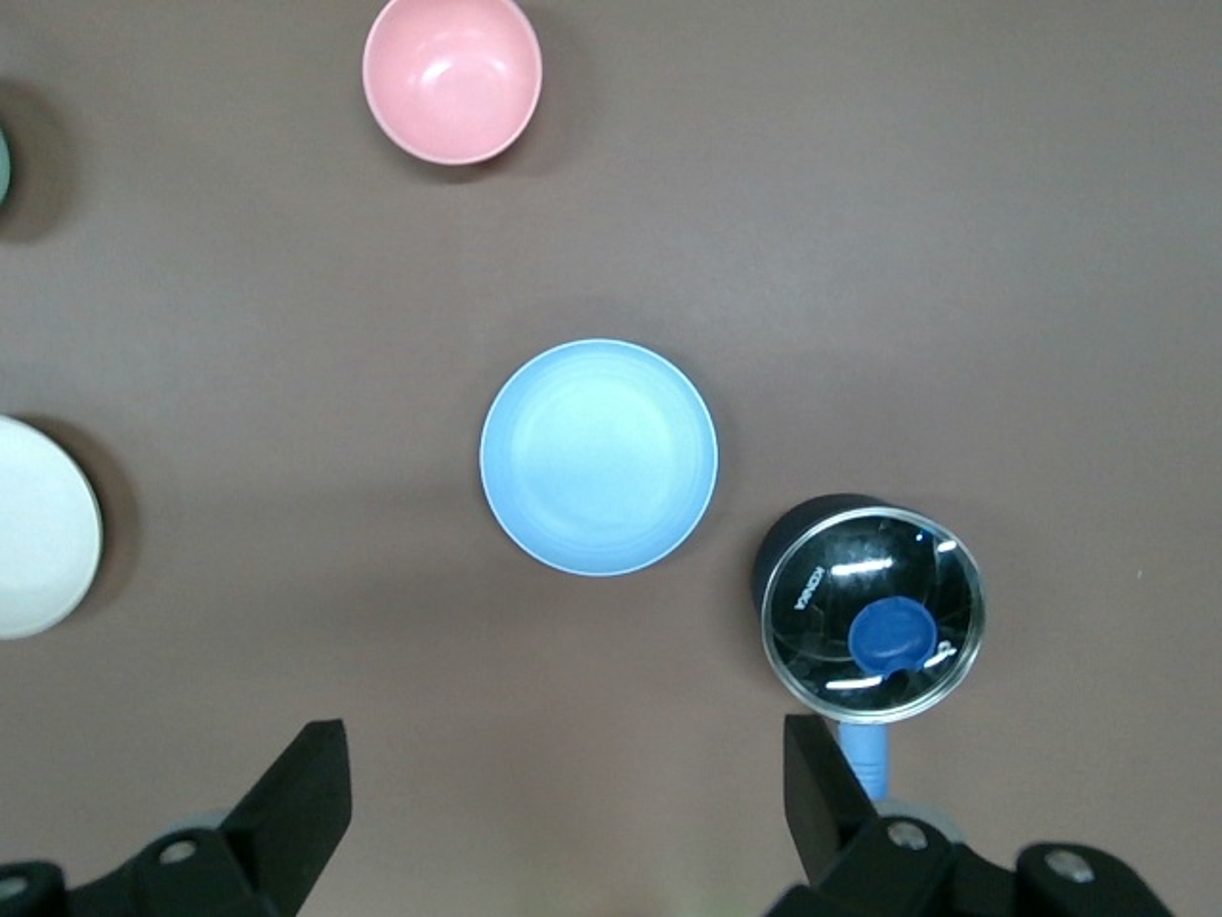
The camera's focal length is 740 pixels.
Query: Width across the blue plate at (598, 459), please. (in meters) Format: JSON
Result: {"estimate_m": 0.201}
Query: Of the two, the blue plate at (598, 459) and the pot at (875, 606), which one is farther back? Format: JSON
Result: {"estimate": "blue plate"}
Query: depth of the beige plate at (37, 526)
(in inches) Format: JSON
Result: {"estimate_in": 25.0}
